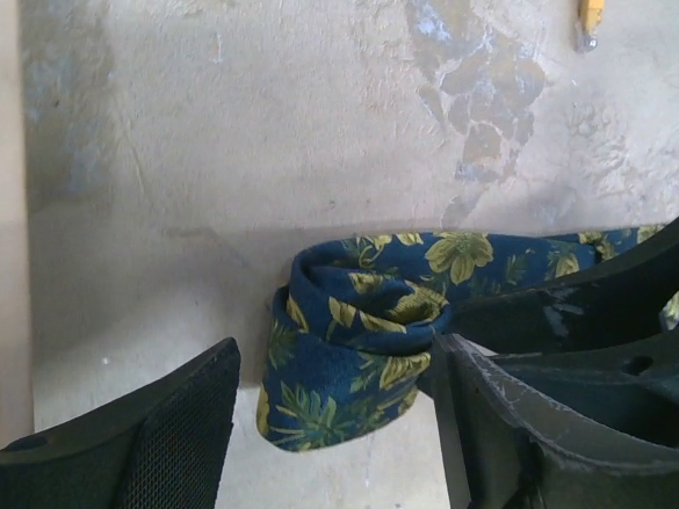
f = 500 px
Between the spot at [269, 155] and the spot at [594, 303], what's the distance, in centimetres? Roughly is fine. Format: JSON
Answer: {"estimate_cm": 15}
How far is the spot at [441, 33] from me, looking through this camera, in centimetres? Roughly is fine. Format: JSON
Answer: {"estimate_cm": 23}
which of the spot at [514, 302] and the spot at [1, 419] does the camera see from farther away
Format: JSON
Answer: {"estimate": "spot at [514, 302]"}
